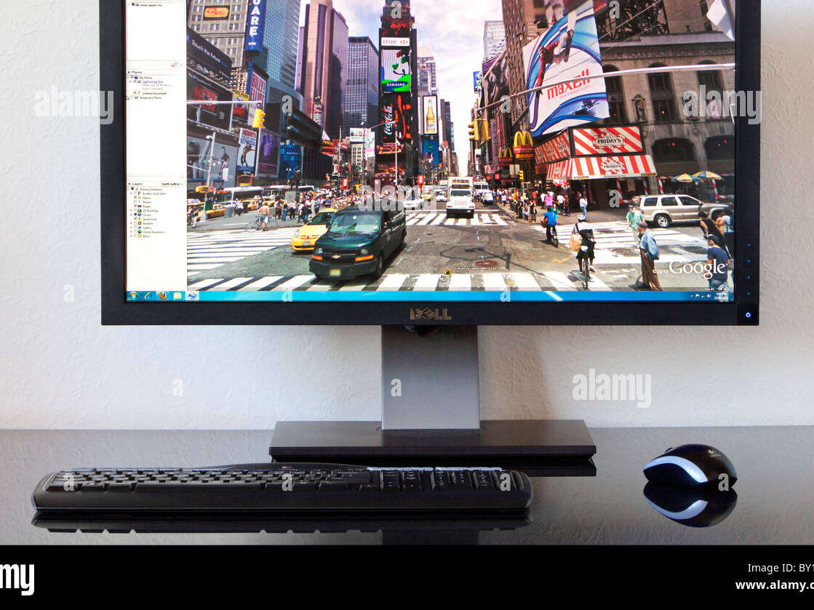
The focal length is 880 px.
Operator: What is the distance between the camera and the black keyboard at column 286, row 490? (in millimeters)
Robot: 729 millimetres
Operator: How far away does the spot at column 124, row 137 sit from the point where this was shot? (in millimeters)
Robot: 876 millimetres
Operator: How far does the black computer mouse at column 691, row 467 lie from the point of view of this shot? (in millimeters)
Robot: 791 millimetres
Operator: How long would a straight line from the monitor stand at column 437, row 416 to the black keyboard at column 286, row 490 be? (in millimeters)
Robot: 231 millimetres
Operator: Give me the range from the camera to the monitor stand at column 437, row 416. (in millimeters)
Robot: 916 millimetres
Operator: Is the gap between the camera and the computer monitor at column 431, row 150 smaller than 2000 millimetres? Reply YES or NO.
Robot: YES
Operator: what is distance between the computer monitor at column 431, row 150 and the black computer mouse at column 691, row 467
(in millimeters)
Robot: 391 millimetres
